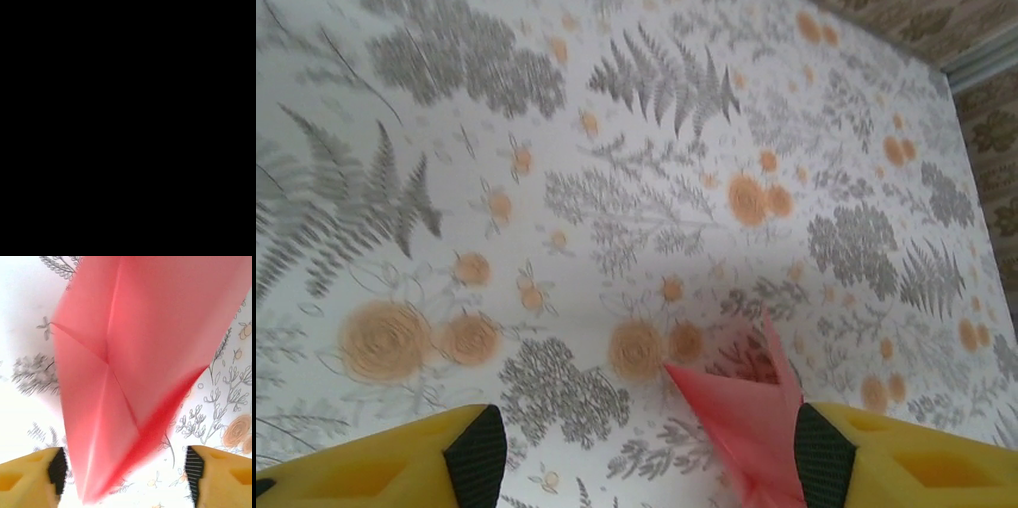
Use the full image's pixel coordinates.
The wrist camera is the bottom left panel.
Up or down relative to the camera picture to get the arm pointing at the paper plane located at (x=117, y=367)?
up

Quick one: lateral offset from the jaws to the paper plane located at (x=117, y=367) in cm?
0.5cm left

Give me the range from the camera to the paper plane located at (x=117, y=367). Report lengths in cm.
13.0cm

